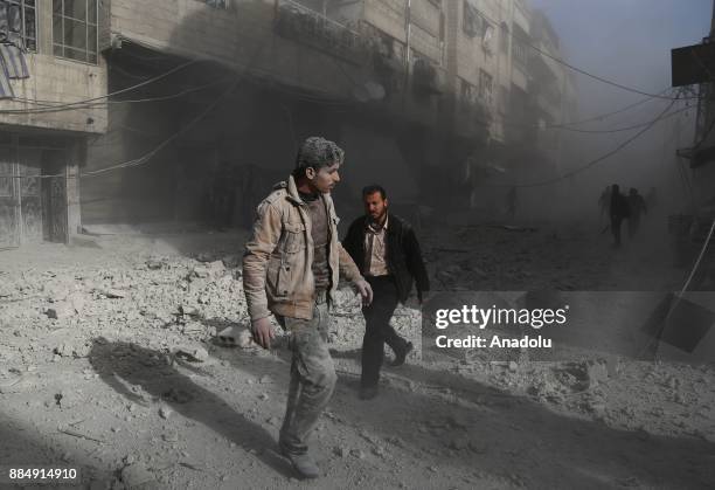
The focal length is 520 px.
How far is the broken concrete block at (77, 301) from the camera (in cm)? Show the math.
Edges: (71, 293), (82, 310)
Real span: about 21.2 cm
Span in pixels = sqrt((82 - 71)^2 + (310 - 293)^2) = 20 px
Distance = focal length * real span / span in pixels = 520 * 21.2 / 20 = 551.2 cm
